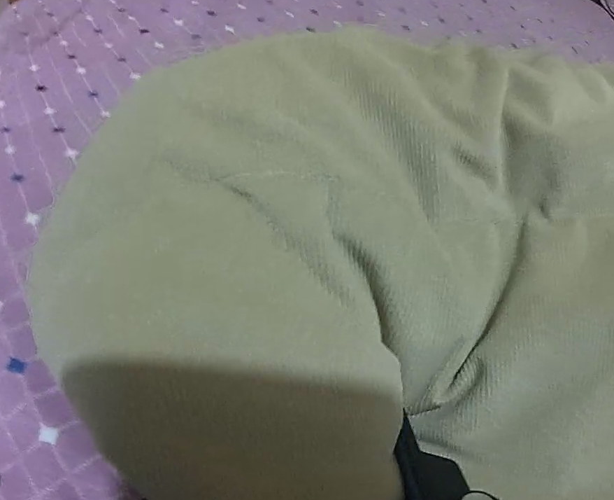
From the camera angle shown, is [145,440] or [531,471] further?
[531,471]

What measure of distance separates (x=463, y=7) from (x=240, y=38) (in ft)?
1.206

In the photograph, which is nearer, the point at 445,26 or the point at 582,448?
the point at 582,448

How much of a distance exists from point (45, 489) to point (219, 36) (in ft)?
1.294

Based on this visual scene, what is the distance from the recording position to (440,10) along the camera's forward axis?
0.511 m

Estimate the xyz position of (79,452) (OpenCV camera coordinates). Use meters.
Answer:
(-0.102, 0.084, 0.155)

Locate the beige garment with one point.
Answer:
[459,260]

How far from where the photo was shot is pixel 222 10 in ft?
1.388

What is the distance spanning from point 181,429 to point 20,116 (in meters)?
0.332

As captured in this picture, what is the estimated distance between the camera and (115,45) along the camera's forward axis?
361 millimetres

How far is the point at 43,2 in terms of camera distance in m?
0.447

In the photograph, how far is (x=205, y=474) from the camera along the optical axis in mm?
78

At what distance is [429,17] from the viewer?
0.483 m

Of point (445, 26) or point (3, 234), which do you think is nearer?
point (3, 234)

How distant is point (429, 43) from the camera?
1.421 feet

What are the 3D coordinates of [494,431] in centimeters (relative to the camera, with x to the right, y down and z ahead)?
(7.2, 6.7, 14.3)

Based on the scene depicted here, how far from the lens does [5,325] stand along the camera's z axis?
0.608 ft

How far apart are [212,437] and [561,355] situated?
138 mm
